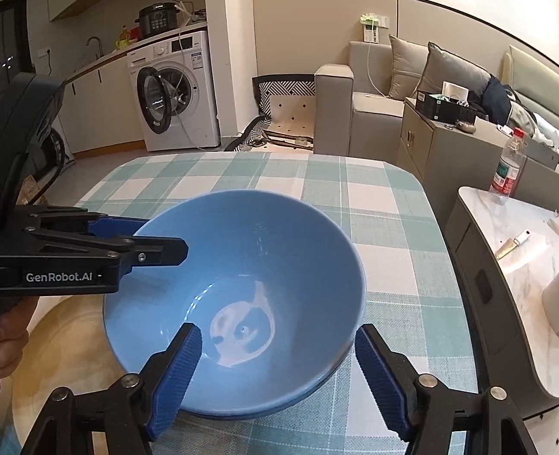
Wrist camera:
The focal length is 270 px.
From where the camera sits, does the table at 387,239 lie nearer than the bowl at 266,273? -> Nope.
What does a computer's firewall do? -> It filters network traffic to block unwanted connections.
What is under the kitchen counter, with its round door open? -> A white washing machine.
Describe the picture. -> A black gripper is at a large blue bowl on a table with a checked cloth, with a washing machine and a sofa in the background.
